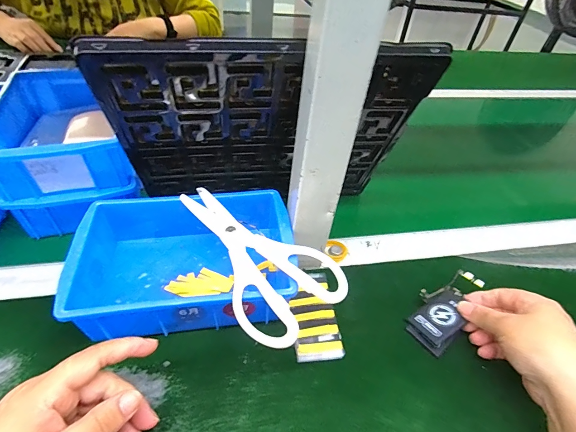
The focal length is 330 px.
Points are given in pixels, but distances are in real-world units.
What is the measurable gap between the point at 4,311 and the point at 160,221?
0.545 ft

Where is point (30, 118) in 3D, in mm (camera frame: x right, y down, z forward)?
(-335, -127, 430)

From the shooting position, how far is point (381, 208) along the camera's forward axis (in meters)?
0.81

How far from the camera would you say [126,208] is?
1.150 ft

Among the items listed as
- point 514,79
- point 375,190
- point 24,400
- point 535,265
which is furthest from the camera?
point 514,79

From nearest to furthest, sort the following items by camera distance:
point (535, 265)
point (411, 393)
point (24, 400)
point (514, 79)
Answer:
point (24, 400) → point (411, 393) → point (535, 265) → point (514, 79)

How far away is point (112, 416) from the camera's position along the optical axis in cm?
20.4

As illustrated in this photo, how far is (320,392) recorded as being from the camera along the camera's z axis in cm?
28.8

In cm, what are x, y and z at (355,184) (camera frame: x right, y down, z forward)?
(9.4, -4.4, 46.4)

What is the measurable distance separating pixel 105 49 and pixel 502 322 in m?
0.37

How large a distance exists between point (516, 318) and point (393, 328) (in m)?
0.10

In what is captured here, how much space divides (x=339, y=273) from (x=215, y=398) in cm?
14.9

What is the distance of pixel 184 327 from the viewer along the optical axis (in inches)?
12.17

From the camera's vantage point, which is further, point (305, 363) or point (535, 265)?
point (535, 265)

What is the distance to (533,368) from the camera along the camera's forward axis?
0.827 feet

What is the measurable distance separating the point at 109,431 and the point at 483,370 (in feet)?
1.04

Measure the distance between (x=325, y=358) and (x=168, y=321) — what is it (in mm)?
149

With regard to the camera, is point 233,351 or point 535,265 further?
point 535,265

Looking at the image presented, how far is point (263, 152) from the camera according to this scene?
372 millimetres

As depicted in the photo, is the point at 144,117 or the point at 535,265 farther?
the point at 535,265

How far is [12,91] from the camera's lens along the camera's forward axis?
0.41m

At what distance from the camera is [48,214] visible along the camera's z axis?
363 mm

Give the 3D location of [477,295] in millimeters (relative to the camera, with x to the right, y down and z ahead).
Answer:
(196, 82, 342)
